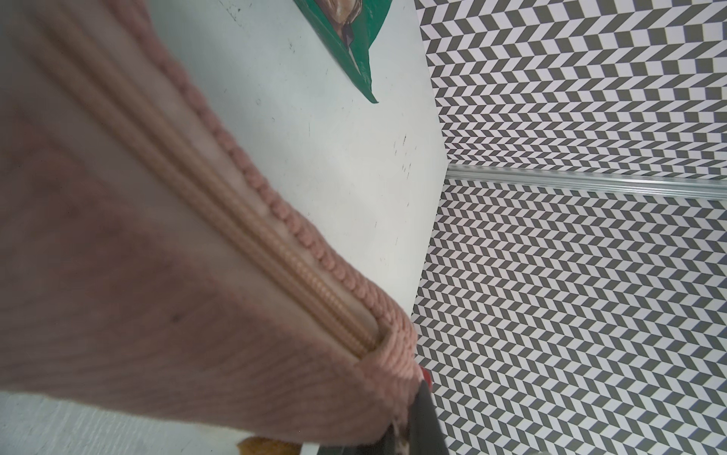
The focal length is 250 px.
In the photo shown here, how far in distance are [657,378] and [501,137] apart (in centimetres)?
64.1

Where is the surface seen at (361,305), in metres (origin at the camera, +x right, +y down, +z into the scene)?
(-0.004, 0.021, 0.079)

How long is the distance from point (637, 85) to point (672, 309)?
0.495m

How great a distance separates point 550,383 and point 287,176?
0.788 metres

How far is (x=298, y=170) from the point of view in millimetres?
270

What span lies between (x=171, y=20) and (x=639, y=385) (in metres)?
0.970

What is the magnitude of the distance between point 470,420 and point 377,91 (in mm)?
801

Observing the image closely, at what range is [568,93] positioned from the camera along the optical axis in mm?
503

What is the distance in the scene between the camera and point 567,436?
622 millimetres

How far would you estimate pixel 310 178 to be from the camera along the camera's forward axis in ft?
0.944

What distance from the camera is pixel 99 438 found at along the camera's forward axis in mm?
161

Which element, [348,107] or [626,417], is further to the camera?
[626,417]

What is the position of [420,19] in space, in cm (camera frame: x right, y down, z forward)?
(8.4, -36.5, 45.8)

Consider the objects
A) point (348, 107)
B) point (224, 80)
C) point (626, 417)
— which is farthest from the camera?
point (626, 417)

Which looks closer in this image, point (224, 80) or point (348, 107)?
point (224, 80)

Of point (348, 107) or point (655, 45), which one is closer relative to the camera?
point (348, 107)

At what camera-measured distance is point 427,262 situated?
2.714ft

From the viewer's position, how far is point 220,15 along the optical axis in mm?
174

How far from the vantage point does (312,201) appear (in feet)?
0.975

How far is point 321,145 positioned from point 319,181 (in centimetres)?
3.9

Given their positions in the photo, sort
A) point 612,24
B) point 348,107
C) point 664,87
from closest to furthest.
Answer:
point 348,107 → point 612,24 → point 664,87

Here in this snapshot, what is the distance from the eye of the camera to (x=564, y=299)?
67.9 centimetres

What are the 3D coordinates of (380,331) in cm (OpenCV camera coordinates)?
(0.2, 2.8, 7.9)
